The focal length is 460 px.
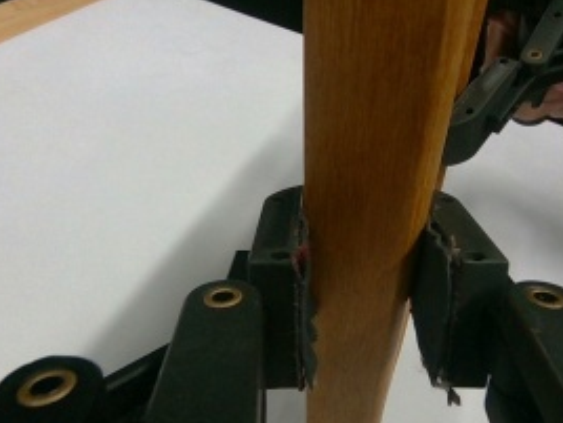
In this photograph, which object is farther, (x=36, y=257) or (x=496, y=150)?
(x=496, y=150)

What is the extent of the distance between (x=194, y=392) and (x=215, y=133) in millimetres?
321

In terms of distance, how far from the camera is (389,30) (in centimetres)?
6.3

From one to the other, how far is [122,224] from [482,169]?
0.288 metres

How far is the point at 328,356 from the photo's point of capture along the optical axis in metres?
0.103

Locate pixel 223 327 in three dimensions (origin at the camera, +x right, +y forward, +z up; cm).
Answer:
(-0.8, 6.5, -1.6)

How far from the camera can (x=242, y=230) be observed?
0.295 metres

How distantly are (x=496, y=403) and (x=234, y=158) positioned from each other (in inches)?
11.40

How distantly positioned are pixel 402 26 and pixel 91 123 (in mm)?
330

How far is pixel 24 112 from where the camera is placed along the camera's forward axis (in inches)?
13.64

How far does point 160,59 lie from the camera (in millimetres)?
425

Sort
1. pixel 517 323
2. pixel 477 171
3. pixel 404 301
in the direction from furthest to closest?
pixel 477 171
pixel 404 301
pixel 517 323

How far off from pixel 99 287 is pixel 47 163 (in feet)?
0.364

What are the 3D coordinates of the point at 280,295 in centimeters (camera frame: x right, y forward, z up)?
(0.0, 7.6, -1.4)

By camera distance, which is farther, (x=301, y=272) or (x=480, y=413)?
(x=480, y=413)

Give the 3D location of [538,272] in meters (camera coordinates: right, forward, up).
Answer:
(0.179, 0.303, -0.042)

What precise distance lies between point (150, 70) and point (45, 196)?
0.169m

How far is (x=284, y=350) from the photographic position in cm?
7.8

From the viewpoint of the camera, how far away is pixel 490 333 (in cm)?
7.3

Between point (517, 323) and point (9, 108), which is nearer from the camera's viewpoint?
point (517, 323)

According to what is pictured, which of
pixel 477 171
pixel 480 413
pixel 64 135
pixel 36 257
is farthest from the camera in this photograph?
pixel 477 171

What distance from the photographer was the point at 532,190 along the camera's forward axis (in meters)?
0.367

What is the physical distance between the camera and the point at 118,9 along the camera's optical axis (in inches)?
19.05
